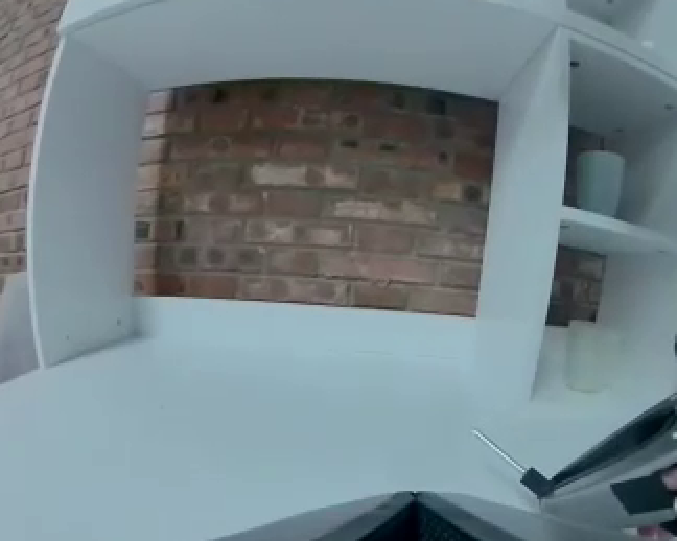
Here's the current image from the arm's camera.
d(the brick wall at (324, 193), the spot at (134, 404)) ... 50 cm
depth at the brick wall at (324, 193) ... 67 cm
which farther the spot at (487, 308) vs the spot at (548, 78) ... The spot at (487, 308)
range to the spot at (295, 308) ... 60 cm
